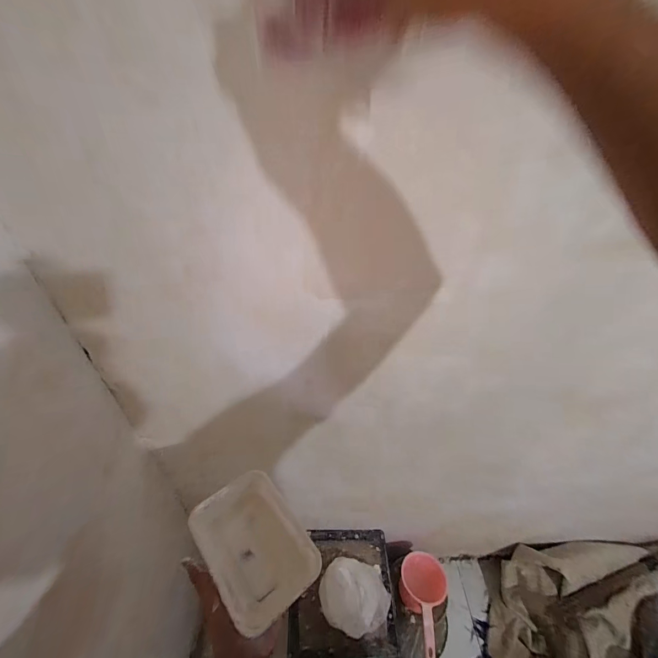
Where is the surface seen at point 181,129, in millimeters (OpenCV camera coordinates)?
(-150, -204, 324)

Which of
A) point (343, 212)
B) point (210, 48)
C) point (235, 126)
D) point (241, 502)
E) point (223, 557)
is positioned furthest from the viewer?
point (241, 502)

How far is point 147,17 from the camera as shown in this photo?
0.876ft

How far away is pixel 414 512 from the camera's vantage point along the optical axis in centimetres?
94.5

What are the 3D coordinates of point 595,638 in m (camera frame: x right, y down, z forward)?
(0.775, 0.901, 0.923)

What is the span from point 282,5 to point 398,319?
363mm

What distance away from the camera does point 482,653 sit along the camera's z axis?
3.415 feet

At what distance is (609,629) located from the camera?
0.900 meters

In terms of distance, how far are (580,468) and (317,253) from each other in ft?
2.487

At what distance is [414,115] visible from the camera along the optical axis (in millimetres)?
317

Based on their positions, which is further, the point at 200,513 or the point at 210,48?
the point at 200,513

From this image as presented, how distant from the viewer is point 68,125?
1.011 ft

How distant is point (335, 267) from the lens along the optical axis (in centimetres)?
42.4

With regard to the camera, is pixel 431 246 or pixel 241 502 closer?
pixel 431 246

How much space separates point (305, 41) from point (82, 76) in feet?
0.691

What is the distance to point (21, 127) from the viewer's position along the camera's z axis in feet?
0.992

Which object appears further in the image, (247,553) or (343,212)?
(247,553)

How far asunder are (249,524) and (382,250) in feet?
1.399

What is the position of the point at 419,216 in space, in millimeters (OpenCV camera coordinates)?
(109, -135, 383)

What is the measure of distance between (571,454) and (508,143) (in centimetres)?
70.5

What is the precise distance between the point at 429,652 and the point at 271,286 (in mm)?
1003

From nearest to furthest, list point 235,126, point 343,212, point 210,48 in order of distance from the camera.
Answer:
1. point 210,48
2. point 235,126
3. point 343,212

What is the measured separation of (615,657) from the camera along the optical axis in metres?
0.882
